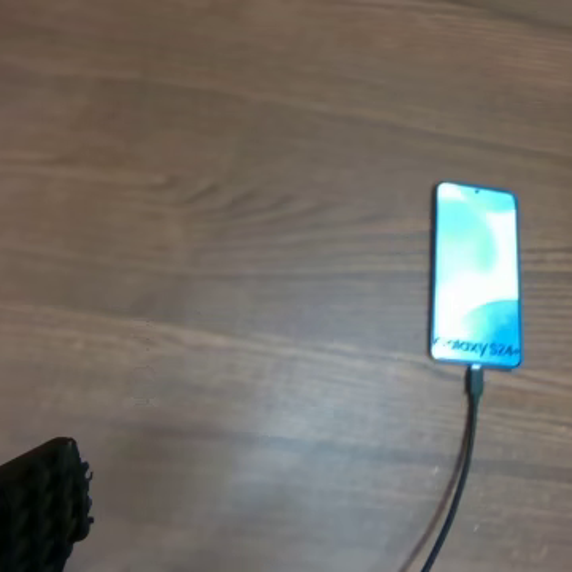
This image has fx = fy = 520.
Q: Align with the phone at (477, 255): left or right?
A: right
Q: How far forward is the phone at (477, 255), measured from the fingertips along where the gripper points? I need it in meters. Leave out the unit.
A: 0.332
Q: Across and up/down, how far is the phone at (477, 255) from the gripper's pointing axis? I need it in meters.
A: 0.120 right, then 0.095 down
